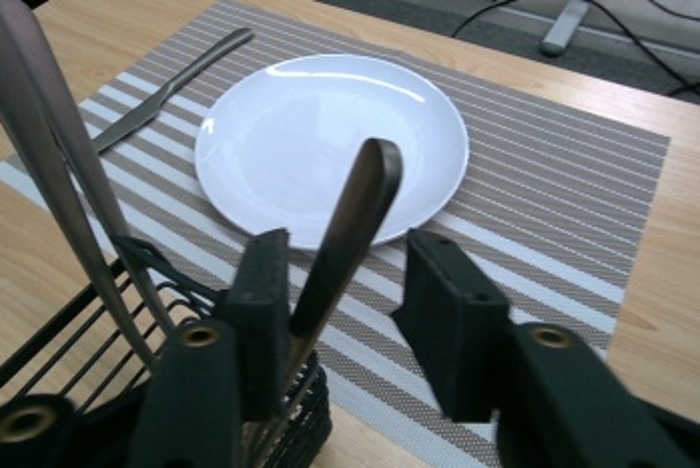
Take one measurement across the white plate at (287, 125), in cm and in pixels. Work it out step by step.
Actual size ~ 20.0 cm
Edges: (195, 163), (467, 138)
Apparent size = sqrt((467 - 195)**2 + (163 - 138)**2) = 273 px
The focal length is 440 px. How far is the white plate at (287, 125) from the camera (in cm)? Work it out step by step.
Depth = focal length * actual size / apparent size = 440 * 20.0 / 273 = 32.2 cm
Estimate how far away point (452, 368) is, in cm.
7.6
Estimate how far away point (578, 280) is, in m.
0.268
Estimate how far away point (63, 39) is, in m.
0.463
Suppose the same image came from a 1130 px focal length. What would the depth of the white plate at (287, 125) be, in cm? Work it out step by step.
Depth = focal length * actual size / apparent size = 1130 * 20.0 / 273 = 82.8 cm
